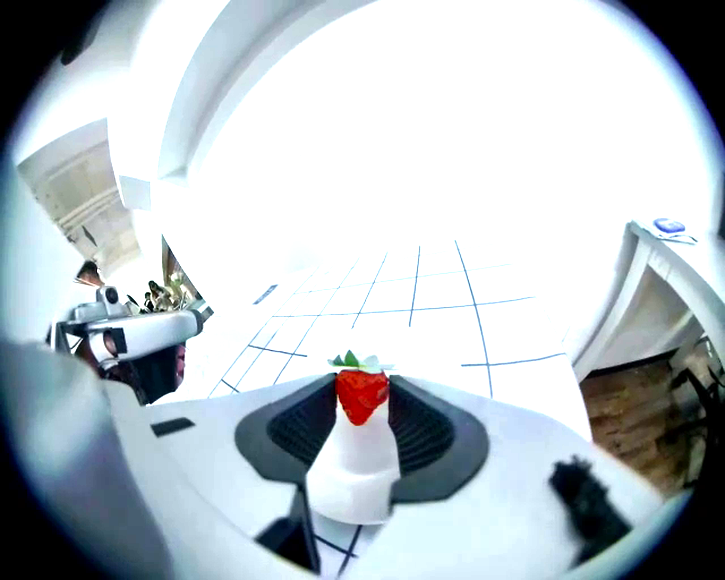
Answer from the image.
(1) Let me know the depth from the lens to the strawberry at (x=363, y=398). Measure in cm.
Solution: 10.0
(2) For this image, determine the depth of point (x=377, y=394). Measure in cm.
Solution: 10.2
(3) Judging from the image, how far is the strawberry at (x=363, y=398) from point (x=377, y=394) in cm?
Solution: 1.0
